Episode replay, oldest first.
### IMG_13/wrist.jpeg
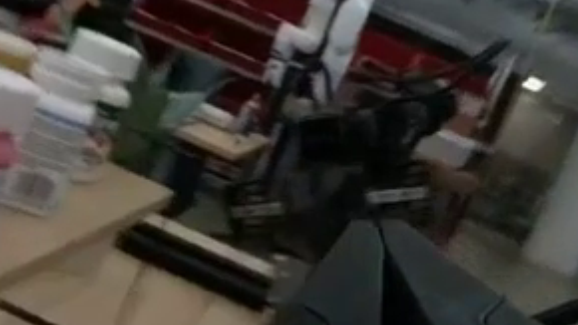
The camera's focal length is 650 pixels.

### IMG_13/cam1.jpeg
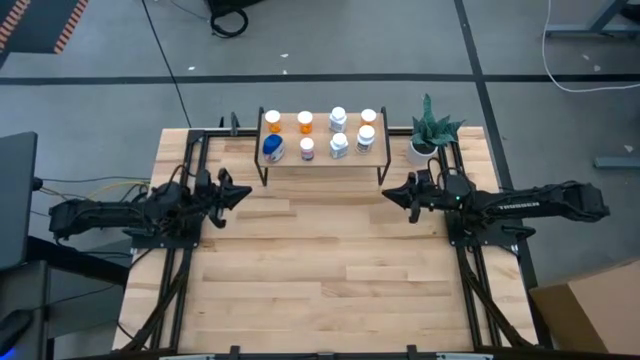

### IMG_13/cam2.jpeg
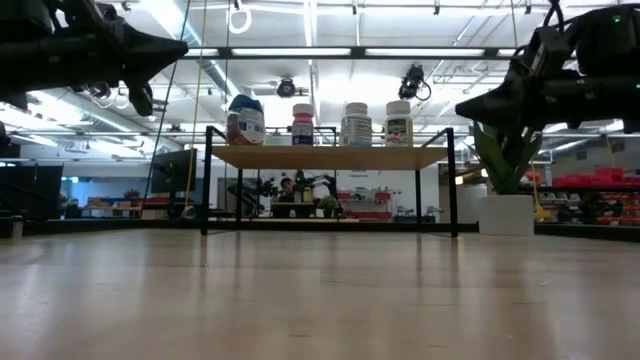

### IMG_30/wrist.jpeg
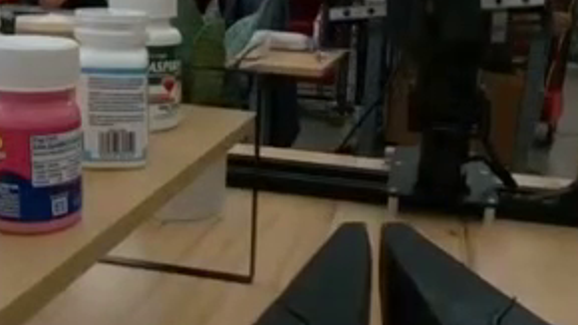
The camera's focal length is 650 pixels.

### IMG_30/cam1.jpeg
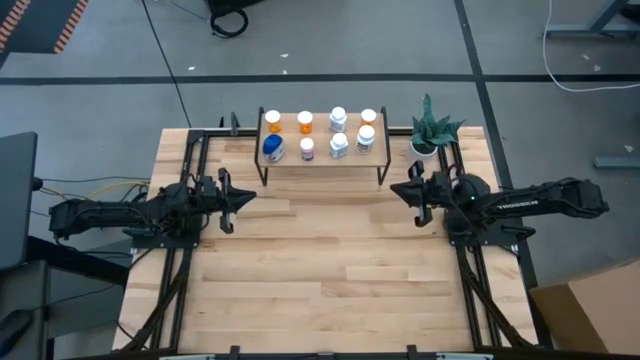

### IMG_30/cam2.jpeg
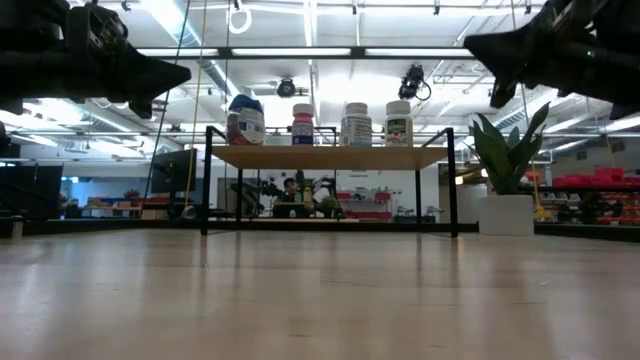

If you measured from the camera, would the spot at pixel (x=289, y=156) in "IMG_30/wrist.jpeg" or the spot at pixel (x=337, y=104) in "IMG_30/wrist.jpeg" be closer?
The spot at pixel (x=289, y=156) in "IMG_30/wrist.jpeg".
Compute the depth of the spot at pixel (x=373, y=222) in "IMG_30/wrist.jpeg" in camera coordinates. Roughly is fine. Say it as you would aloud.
Seventy centimetres.
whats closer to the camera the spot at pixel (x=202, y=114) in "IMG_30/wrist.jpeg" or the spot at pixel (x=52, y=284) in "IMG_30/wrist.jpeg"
The spot at pixel (x=52, y=284) in "IMG_30/wrist.jpeg".
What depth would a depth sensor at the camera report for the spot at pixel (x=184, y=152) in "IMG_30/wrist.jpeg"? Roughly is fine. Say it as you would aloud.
Thirty-nine centimetres.
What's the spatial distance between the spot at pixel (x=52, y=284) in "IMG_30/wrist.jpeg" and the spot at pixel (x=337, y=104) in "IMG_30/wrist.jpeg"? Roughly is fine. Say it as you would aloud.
Three hundred forty-two centimetres.
